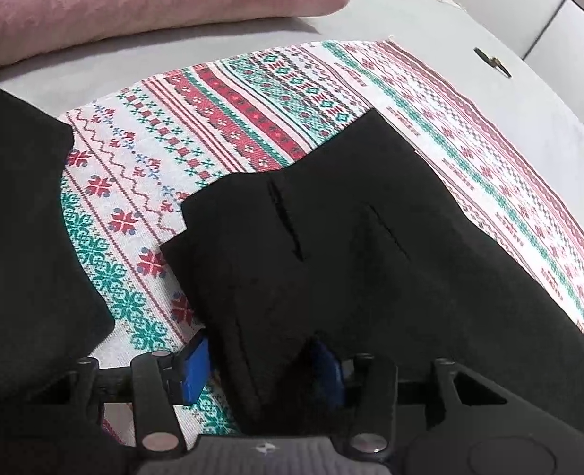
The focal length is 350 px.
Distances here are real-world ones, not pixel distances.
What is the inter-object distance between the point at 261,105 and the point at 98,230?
0.15 meters

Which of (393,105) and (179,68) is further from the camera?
(393,105)

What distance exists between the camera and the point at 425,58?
43.1 cm

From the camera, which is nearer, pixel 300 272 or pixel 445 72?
pixel 300 272

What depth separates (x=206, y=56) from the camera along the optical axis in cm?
27.1

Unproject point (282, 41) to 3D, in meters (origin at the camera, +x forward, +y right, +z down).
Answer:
(0.321, -0.007, -0.200)

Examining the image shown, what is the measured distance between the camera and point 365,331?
0.16 meters

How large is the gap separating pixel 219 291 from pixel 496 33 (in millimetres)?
1972

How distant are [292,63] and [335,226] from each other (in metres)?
0.19

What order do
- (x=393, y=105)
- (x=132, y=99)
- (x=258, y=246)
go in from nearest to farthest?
1. (x=258, y=246)
2. (x=132, y=99)
3. (x=393, y=105)

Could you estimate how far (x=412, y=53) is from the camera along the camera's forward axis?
0.42 m

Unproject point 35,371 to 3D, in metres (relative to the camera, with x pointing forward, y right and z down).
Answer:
(0.107, -0.103, 0.053)

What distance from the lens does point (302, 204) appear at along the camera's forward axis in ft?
0.64

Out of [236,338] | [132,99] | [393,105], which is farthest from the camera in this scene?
[393,105]

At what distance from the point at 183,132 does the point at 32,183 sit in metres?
0.10

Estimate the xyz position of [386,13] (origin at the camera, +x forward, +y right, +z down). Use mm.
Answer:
(516, 172, -397)

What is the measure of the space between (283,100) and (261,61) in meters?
0.06

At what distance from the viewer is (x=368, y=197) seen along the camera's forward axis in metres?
0.21

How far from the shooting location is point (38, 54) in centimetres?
22.1

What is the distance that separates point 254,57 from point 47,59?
7.42 inches

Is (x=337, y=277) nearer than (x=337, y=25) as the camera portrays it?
Yes

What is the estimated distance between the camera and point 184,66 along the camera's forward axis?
256 mm

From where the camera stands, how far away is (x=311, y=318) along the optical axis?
159 millimetres
